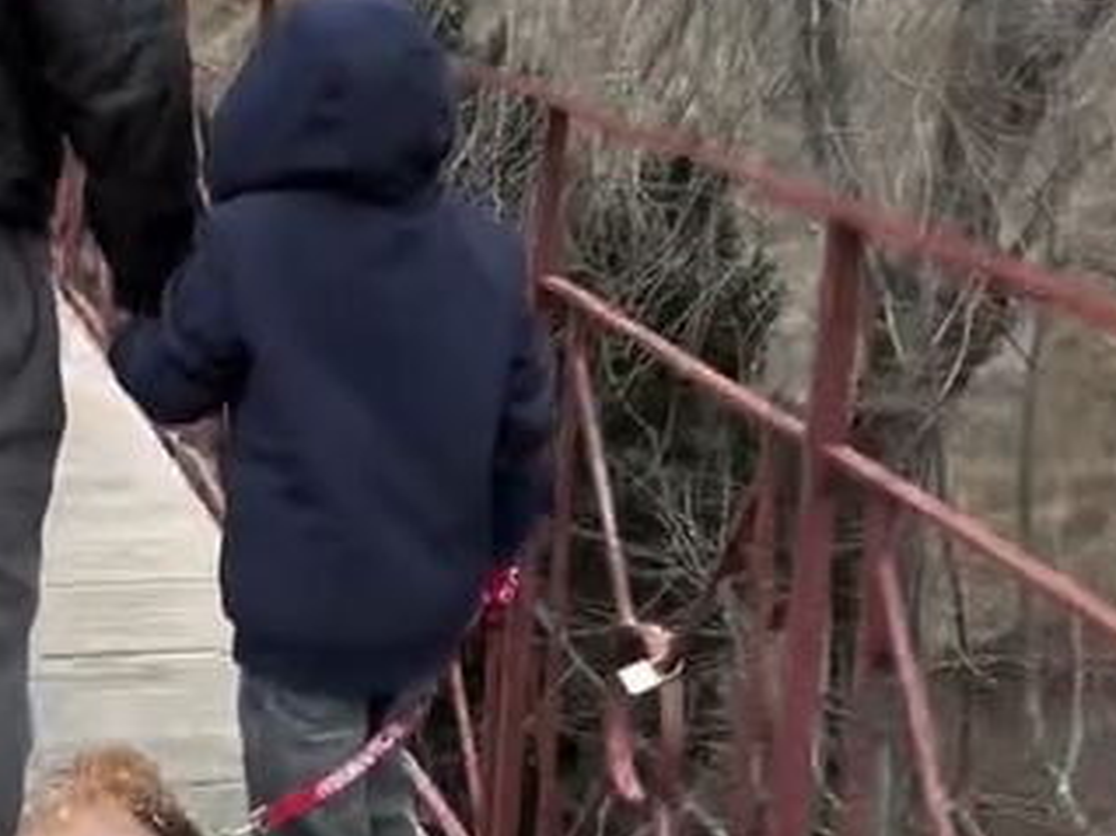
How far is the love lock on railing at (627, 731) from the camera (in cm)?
324.4
